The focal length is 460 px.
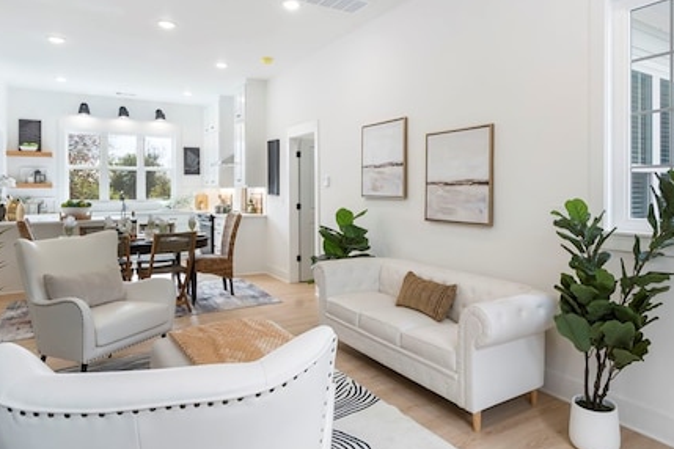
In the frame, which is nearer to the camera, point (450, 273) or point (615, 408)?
point (615, 408)

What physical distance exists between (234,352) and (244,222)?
4853 millimetres

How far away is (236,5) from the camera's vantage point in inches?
169

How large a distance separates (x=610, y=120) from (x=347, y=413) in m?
2.31

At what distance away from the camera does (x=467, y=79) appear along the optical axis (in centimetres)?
345

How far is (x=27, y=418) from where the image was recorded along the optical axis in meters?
1.12

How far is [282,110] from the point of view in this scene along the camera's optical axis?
6783 mm

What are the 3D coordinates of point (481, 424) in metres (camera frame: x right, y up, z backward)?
(0.84, -1.14, -2.62)

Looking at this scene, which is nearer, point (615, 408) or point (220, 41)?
point (615, 408)

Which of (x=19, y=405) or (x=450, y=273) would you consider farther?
(x=450, y=273)

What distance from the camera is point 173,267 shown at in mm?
5406

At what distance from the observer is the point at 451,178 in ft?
11.9

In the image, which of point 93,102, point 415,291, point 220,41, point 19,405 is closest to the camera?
point 19,405

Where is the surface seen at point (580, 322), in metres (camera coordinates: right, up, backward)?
(1.21, -0.48, -2.17)

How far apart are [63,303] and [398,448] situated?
2346 millimetres

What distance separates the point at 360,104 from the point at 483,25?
186 centimetres

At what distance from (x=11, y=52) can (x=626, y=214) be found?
7.17 meters

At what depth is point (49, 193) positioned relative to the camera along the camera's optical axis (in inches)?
348

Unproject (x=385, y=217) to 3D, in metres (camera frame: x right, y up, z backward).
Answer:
(0.51, 0.08, -4.57)

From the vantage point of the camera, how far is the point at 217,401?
1090mm

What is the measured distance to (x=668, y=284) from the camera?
7.31 feet

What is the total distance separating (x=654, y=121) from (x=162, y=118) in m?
8.91

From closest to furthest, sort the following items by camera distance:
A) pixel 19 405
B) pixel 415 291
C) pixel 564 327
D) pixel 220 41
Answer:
pixel 19 405, pixel 564 327, pixel 415 291, pixel 220 41
